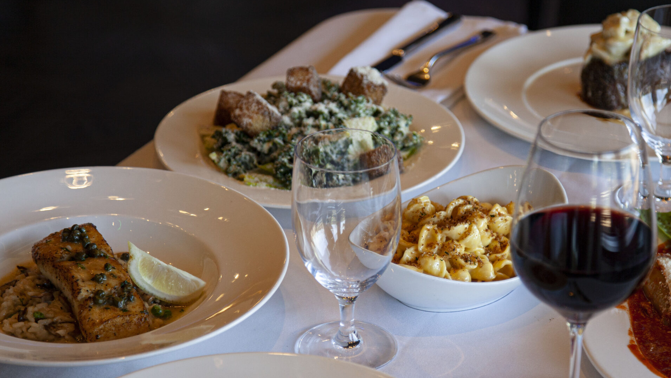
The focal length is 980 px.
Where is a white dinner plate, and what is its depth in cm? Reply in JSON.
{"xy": [557, 86], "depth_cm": 94.8}
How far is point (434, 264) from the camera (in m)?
0.628
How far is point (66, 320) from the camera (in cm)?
63.8
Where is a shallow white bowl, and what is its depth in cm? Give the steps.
Position in the image: (203, 111)
Opposite edges: (154, 140), (462, 137)
Apparent size = √((462 - 154)² + (140 - 137)²) = 308 px
Physical size ≈ 26.1 cm
Depth = focal length × physical size / apparent size = 980 × 26.1 / 308 = 83.0 cm
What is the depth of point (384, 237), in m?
0.578
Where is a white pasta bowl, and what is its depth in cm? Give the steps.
Position in the image: (457, 290)
Opposite edges: (417, 308), (524, 166)
Apparent size = √((524 - 417)² + (308 - 166)²) = 178 px
Physical size ≈ 11.5 cm
Depth = focal length × physical size / apparent size = 980 × 11.5 / 178 = 63.3 cm
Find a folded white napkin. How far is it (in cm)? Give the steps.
Position in the image: (440, 41)
Opposite edges: (328, 70), (526, 29)
Apparent size = √((526 - 328)² + (70 - 29)²) = 202 px
Physical size ≈ 20.9 cm
Depth = focal length × physical size / apparent size = 980 × 20.9 / 202 = 101.4 cm
